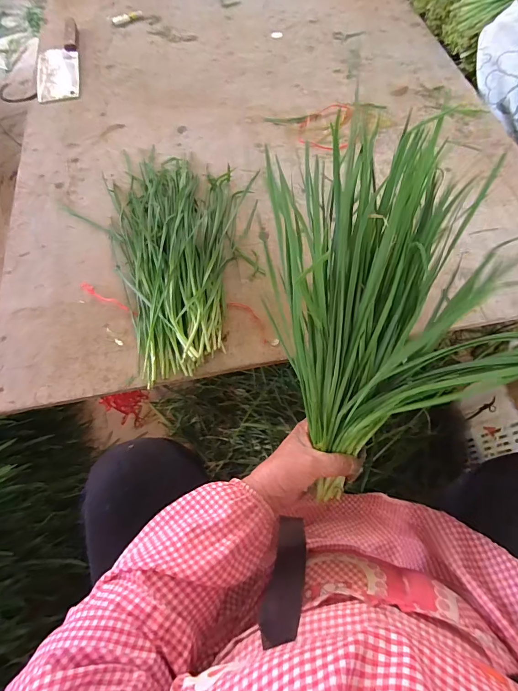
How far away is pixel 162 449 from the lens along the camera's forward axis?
0.408 meters

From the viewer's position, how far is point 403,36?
2.612 ft

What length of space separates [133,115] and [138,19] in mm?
343

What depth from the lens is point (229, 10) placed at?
2.827 ft

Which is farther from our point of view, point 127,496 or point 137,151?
point 137,151

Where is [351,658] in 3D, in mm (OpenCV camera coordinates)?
(49, 165, 186)

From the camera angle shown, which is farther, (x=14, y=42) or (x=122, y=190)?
(x=14, y=42)

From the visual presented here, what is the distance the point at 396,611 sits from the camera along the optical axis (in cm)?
27.2

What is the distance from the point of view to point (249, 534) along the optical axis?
328 millimetres

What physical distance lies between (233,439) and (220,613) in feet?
1.360

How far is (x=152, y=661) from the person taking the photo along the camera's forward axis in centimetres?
26.0

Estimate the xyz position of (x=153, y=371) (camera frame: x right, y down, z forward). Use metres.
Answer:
(-0.144, 0.035, 0.480)

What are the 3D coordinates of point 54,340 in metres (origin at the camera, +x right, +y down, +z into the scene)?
(-0.298, -0.007, 0.513)

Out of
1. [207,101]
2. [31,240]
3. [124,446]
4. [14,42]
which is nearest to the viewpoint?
[124,446]

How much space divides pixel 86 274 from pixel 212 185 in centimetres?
26.5

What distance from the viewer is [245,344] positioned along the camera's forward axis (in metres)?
0.500

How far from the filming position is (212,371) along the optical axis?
482 millimetres

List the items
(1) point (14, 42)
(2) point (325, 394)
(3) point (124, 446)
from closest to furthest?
(2) point (325, 394)
(3) point (124, 446)
(1) point (14, 42)

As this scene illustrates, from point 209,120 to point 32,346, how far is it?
21.51 inches

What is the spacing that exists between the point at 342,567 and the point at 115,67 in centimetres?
102.4

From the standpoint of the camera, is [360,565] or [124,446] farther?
[124,446]

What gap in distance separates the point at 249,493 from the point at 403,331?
221mm

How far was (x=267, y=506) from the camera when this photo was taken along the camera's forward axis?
351 mm
